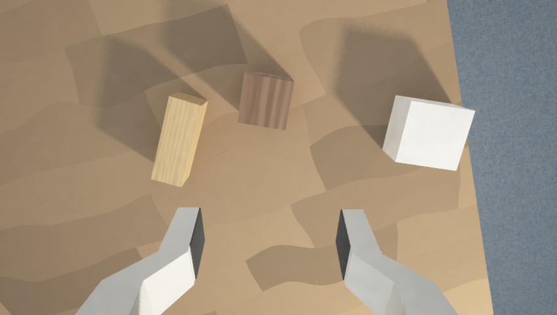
Say the depth of the cube located at (265,100).
a: 5 inches
b: 9 inches
b: 9 inches

Is the block located at (178,138) nearer the camera than the point at (516,108), or is it the reverse?
a: the point at (516,108)
b: the block located at (178,138)
b: the block located at (178,138)

Need depth of the point at (491,90) from the camera.
a: 26 inches
b: 38 inches
c: 18 inches
b: 38 inches

How far would I have to move to get from the cube located at (265,100) to the block located at (178,138) in a straight line?
a: 4 inches
b: 3 inches
b: 3 inches

depth from camera for the point at (144,2)
a: 5 inches
b: 9 inches
c: 18 inches
d: 3 inches
b: 9 inches

Calculate the distance from the point at (115,96) to the point at (270,150). Roughly is fine.
5 inches

Could you work out the distance between the point at (491,90) and the point at (516,108)?
a: 2 inches
b: 6 inches
c: 4 inches
c: 4 inches

